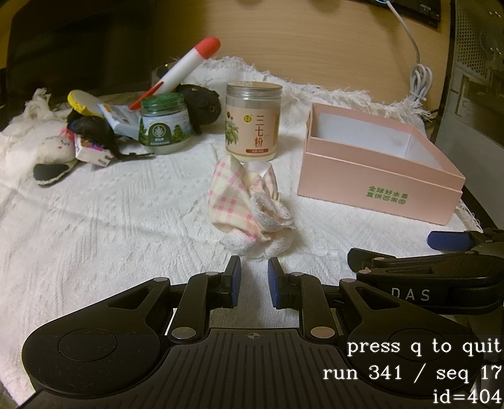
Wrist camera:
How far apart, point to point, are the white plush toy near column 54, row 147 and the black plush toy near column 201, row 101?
25 cm
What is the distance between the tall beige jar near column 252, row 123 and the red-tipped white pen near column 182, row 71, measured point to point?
16 cm
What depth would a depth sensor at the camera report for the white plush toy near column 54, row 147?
25 cm
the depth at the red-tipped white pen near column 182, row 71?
31 cm
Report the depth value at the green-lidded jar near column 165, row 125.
30 cm
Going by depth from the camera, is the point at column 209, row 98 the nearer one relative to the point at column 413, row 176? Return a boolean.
False
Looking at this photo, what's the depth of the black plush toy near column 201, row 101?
34 cm
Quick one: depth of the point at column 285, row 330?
6 cm
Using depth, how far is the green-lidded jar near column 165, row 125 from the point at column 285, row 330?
31 cm
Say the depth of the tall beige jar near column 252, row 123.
28 cm
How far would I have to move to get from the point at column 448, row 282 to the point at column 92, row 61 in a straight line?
60 cm
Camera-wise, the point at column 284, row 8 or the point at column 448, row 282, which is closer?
The point at column 448, row 282
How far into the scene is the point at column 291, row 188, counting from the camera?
26 cm
